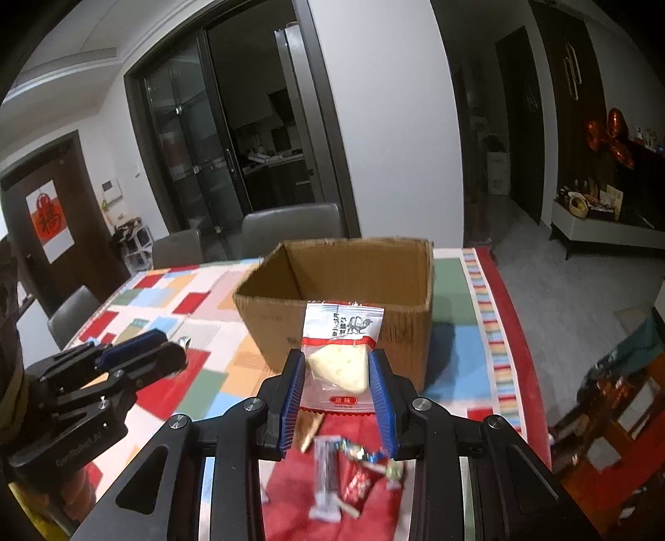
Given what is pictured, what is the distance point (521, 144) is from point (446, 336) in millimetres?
3058

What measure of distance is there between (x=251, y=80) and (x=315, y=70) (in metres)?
2.721

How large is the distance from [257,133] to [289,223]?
358.9 cm

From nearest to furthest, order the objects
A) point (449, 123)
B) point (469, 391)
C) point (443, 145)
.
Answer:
point (469, 391), point (449, 123), point (443, 145)

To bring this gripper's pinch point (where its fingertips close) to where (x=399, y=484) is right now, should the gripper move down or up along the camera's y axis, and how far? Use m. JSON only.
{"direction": "down", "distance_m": 0.178}

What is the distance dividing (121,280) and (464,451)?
2.677 metres

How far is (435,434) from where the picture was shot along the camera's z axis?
0.064 m

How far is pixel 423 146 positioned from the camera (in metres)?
1.087

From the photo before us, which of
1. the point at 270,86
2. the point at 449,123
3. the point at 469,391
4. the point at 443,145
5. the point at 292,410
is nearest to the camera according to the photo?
the point at 292,410

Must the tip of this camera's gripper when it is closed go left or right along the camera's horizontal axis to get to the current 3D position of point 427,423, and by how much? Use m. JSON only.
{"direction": "right", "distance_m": 0.027}

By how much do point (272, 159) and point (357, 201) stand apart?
2.513 m

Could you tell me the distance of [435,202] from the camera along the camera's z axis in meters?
1.254

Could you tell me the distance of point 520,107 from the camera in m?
1.741

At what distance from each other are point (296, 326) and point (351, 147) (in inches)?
46.46

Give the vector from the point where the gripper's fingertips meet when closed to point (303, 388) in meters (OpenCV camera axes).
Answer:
(-0.016, 0.010, -0.018)

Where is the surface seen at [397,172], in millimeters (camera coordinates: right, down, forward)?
(317, -587, 1208)

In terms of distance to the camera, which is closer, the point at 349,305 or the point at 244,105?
the point at 349,305

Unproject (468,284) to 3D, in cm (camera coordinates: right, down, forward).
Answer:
(26.2, -0.5, 46.4)

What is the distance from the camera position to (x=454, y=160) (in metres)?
1.087

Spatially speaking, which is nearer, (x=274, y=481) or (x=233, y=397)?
(x=274, y=481)

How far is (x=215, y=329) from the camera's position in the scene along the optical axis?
0.512m

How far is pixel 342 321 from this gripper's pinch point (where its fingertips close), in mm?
19

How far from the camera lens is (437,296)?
1.496ft

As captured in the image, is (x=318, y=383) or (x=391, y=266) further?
(x=391, y=266)

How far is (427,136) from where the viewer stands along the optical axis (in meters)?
1.049

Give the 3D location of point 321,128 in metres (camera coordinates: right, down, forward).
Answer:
(-0.082, -0.884, 1.237)

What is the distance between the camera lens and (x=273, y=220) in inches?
30.56
